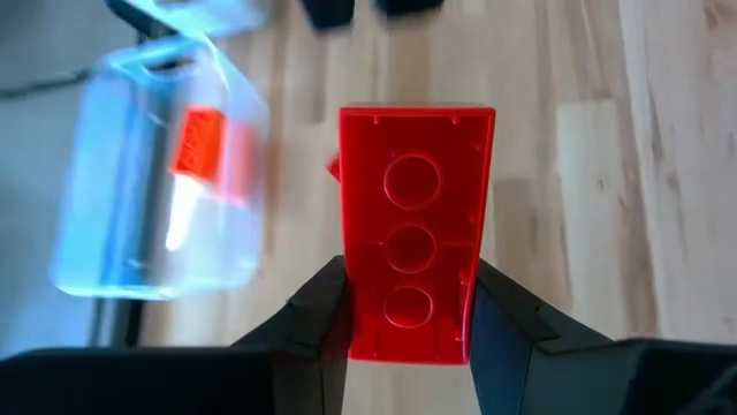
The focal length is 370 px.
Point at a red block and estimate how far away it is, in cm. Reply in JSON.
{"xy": [412, 165], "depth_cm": 8.0}
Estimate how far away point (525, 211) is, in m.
0.25
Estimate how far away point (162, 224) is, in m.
0.37
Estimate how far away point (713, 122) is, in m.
0.22
